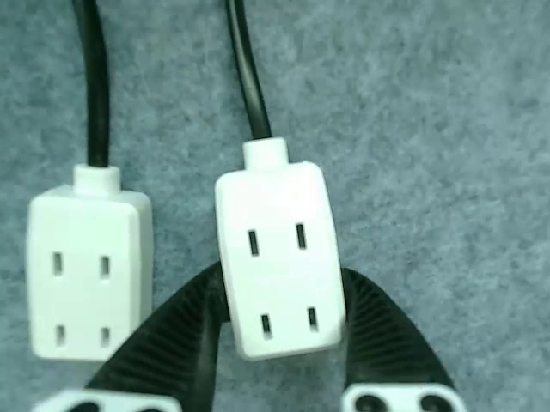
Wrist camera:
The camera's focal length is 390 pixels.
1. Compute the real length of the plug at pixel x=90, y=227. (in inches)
around 2.2 inches
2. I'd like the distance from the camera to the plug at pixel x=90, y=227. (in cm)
around 10.9 centimetres
